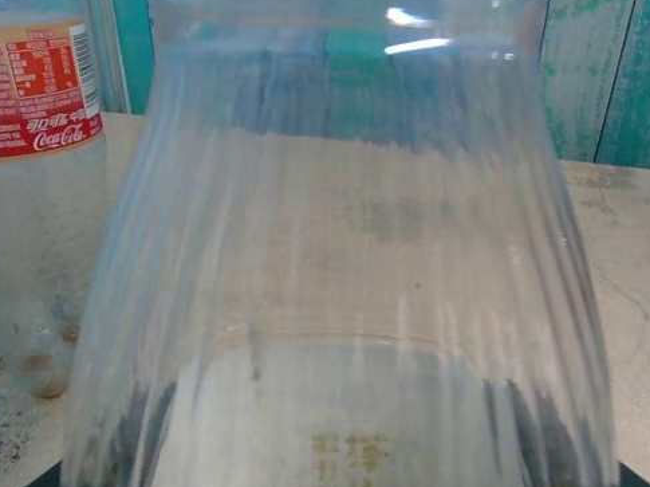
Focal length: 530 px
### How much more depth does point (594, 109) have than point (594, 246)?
19 centimeters

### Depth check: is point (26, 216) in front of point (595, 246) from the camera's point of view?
yep

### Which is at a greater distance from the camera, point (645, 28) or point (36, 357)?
point (645, 28)

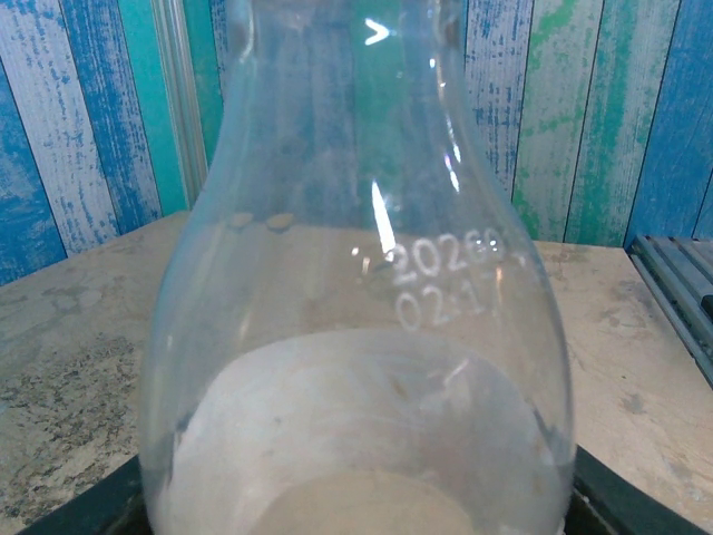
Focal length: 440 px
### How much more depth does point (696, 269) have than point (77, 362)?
15 centimeters

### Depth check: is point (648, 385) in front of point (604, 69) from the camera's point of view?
yep

